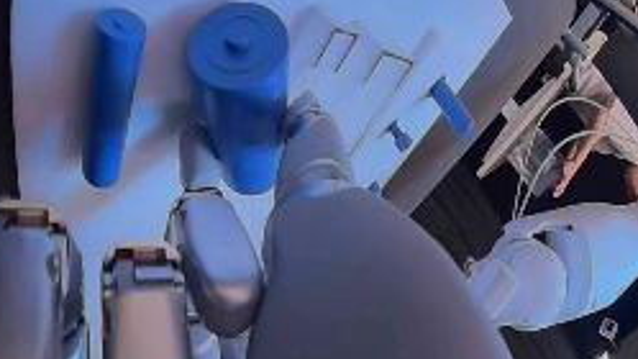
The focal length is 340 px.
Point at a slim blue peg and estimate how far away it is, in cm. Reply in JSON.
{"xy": [111, 91], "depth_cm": 8.9}
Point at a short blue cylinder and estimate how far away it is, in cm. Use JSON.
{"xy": [237, 91], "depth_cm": 9.8}
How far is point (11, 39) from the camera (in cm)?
7.2
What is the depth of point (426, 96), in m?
0.27
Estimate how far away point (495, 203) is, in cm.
213.6
